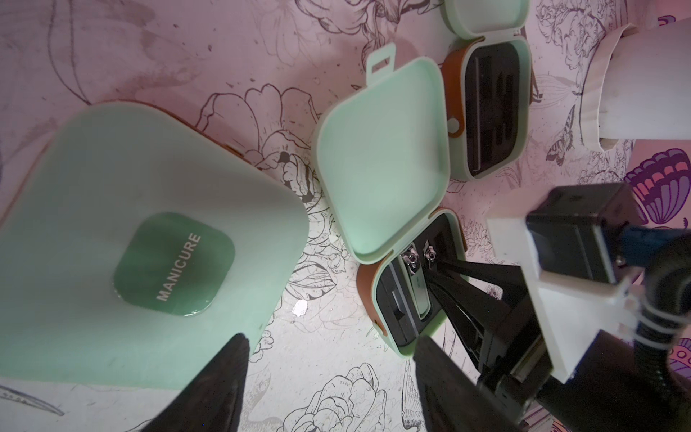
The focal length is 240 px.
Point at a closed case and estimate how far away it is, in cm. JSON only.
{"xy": [112, 180], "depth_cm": 9.0}
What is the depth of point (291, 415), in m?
0.188
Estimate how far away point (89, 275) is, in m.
0.091
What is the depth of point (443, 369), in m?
0.074
